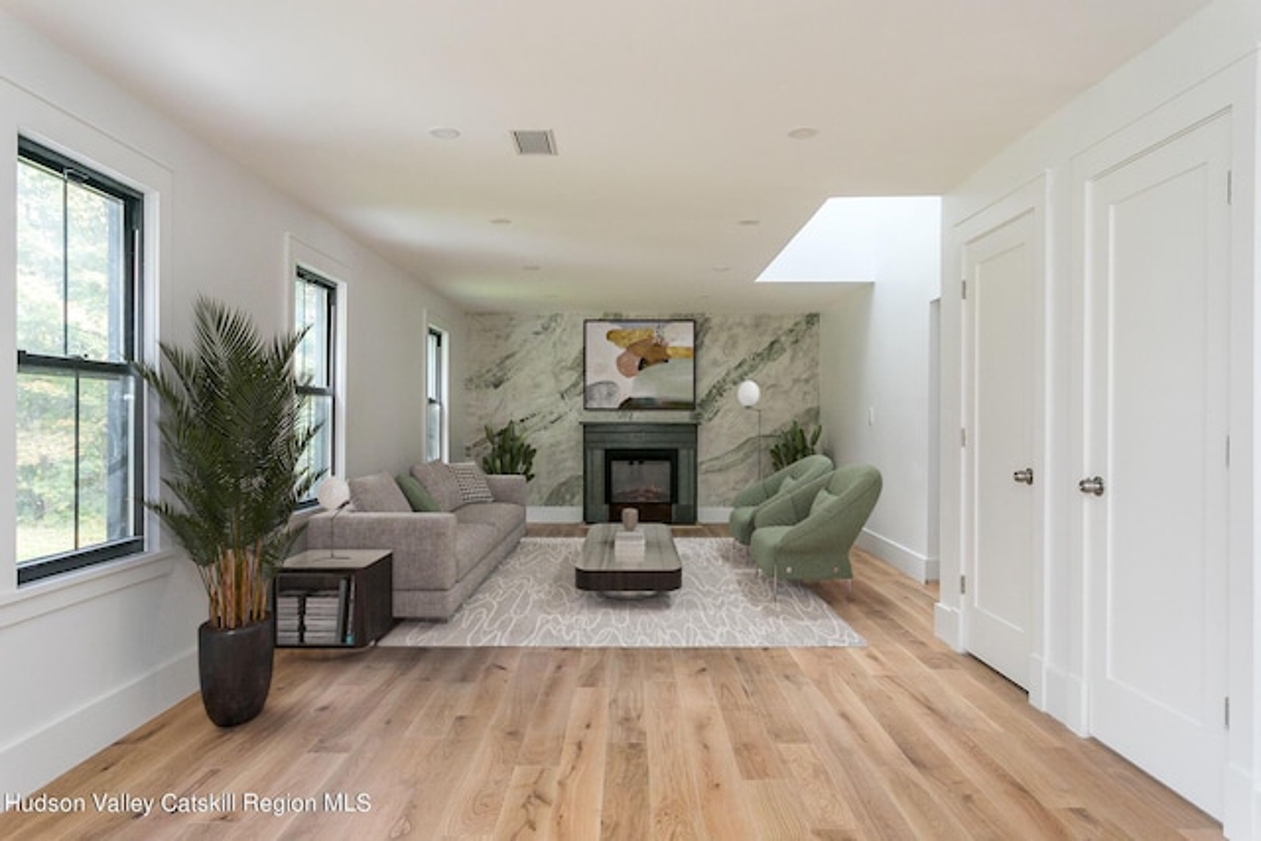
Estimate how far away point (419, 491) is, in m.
5.453
